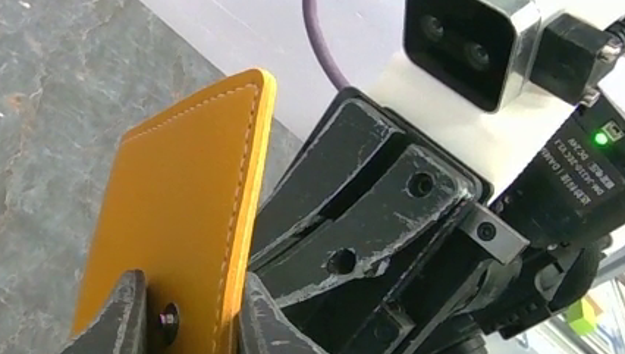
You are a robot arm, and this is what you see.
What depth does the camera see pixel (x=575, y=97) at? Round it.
It's 0.20 m away.
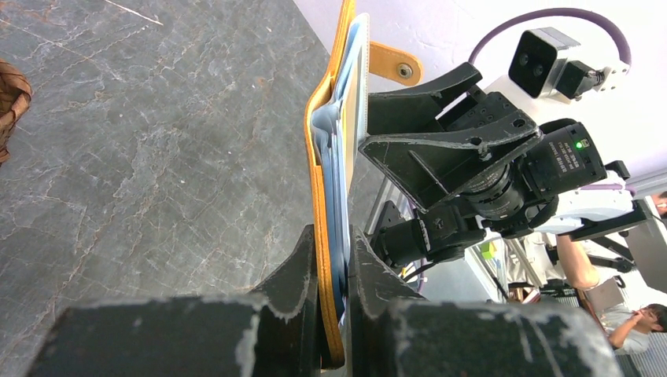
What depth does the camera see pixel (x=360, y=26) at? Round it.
It's 0.15 m away.
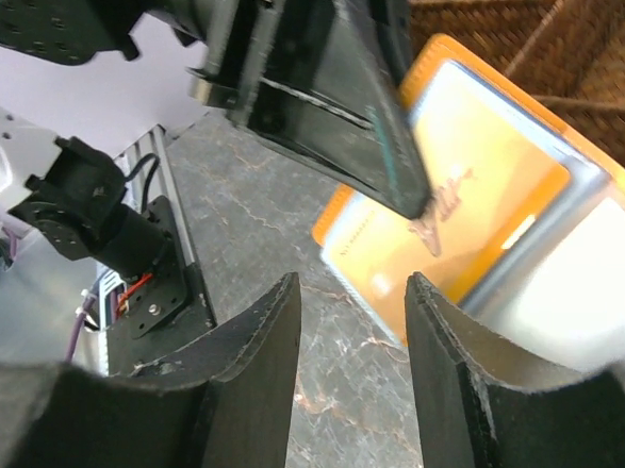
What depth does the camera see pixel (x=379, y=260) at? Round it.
It's 0.18 m away.
